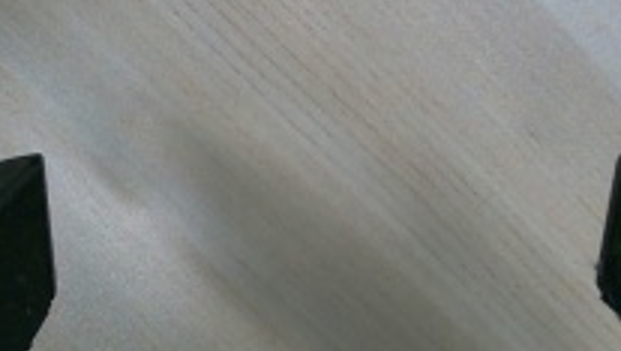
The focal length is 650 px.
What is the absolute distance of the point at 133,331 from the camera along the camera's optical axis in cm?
13.3

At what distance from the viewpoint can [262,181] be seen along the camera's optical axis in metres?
0.13

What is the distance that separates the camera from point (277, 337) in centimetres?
13.5

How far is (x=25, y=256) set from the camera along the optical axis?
0.274 ft

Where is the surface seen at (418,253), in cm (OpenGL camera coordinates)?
(2.2, -1.6, -13.4)

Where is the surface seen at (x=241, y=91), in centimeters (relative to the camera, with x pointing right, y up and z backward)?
(-1.3, 1.6, -12.4)

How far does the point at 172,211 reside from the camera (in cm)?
12.8

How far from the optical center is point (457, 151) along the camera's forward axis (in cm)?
13.1

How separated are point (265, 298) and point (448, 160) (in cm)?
4.6

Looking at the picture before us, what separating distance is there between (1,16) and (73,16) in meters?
0.01

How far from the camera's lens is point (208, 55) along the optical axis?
0.402 feet

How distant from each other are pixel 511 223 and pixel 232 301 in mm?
58

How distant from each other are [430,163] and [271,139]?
0.104 ft

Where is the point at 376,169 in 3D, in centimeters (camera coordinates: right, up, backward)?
(1.3, 0.1, -13.0)

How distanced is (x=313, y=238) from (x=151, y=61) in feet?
0.15

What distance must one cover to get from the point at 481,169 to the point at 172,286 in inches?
2.60

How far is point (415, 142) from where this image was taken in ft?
0.42

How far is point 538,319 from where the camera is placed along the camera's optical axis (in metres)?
0.14
